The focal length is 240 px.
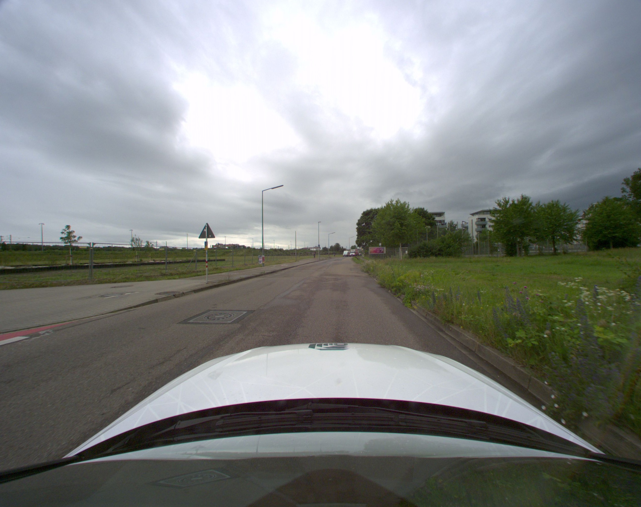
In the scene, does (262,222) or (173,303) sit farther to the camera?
(262,222)

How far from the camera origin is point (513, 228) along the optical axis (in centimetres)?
3434

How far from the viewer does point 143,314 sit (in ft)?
19.6

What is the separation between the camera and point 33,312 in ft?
19.3

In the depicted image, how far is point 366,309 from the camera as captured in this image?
638 cm

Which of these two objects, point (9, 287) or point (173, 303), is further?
point (9, 287)

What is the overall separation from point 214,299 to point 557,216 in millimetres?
56159

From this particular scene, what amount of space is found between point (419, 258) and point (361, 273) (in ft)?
40.2

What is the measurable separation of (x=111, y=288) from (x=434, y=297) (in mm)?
12133

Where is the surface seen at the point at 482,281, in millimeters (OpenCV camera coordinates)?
(6266, 1144, 9570)

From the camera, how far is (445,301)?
5334 mm

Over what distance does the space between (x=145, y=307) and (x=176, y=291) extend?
2057mm

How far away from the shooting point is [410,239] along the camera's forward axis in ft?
113

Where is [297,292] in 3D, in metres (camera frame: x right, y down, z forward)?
(-1.04, 1.50, 9.03)

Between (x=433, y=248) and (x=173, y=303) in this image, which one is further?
(x=433, y=248)

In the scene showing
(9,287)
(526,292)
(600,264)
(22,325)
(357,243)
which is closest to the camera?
(526,292)

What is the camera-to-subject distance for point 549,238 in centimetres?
4601

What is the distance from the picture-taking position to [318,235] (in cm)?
5547

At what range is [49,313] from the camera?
590 cm

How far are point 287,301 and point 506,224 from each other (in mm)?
39687

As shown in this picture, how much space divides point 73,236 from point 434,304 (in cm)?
4780

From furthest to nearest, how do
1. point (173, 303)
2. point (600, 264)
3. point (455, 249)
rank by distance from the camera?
point (455, 249)
point (600, 264)
point (173, 303)

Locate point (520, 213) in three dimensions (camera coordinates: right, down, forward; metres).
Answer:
(27.65, -5.42, 33.98)
